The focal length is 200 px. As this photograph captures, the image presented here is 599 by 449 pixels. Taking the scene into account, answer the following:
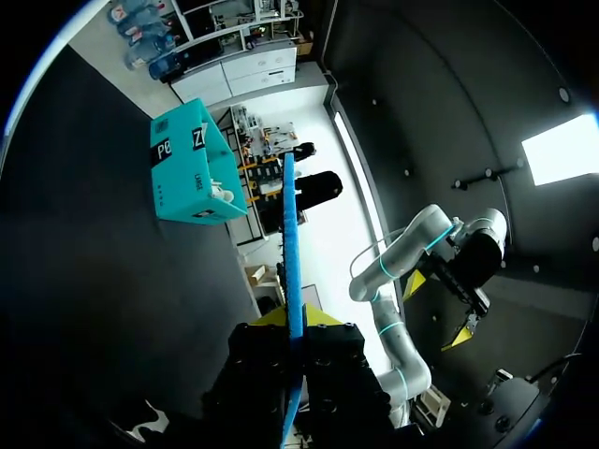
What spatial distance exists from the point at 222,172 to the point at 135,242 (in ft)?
1.834

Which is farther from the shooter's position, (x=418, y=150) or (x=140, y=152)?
(x=418, y=150)

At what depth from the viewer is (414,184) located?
2.791 metres

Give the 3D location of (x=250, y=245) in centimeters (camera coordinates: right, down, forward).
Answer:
(-81.4, 27.7, 331.2)

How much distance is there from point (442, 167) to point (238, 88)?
3.291 m

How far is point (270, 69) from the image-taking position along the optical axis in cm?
225.4

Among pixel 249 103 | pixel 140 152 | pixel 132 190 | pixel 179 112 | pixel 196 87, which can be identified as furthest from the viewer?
pixel 249 103

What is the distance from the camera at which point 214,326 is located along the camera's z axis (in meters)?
0.484

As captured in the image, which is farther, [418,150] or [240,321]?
[418,150]

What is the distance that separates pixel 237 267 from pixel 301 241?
95.23 inches

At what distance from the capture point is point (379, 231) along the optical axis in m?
3.061

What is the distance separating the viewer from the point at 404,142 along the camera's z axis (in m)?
2.655

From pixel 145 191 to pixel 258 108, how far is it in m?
3.507

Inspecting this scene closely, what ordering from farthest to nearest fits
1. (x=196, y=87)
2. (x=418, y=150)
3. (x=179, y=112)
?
(x=418, y=150) → (x=196, y=87) → (x=179, y=112)

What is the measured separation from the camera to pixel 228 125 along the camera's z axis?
3322 mm

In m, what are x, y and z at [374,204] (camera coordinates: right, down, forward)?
(1.240, -0.404, 3.008)

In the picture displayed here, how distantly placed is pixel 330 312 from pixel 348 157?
2.894 meters

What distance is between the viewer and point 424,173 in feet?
8.148

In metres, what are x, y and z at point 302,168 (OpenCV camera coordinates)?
(0.085, -1.070, 3.381)

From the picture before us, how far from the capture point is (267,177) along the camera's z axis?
2908 millimetres

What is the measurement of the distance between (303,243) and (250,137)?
81.04 inches

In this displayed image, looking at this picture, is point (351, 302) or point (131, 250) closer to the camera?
point (131, 250)

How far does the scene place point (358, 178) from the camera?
10.250 feet
